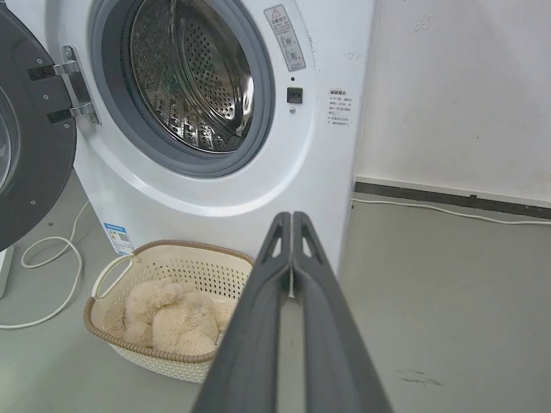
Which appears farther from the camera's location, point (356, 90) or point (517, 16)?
point (517, 16)

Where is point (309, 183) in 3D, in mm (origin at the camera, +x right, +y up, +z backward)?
(55, 39, -460)

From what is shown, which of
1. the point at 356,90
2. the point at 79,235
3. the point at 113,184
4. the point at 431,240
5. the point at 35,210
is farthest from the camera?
the point at 79,235

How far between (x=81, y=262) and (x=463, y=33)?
1215 mm

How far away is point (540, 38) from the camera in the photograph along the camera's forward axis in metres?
0.643

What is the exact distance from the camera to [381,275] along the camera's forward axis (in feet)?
2.436

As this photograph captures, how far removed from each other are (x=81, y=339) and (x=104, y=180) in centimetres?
35.8

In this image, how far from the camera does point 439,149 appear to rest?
34.31 inches

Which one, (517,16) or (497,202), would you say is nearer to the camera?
(517,16)

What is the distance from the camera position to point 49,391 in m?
0.542

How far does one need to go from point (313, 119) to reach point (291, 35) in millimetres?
112

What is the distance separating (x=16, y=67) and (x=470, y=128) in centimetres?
105.6

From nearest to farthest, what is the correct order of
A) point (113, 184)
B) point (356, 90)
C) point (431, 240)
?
point (356, 90), point (113, 184), point (431, 240)

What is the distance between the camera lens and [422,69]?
0.766m

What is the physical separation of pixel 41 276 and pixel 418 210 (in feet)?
3.834

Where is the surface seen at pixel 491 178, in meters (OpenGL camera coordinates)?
(0.689, 0.089, -0.867)

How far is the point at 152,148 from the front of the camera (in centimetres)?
56.2

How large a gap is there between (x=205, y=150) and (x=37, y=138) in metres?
0.285

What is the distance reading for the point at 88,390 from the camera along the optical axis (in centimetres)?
54.2

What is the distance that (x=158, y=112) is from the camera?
2.059 ft

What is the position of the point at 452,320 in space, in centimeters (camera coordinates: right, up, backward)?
(40.1, -26.0, -62.3)

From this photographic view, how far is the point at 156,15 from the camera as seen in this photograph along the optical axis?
542 mm

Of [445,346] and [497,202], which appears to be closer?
[445,346]
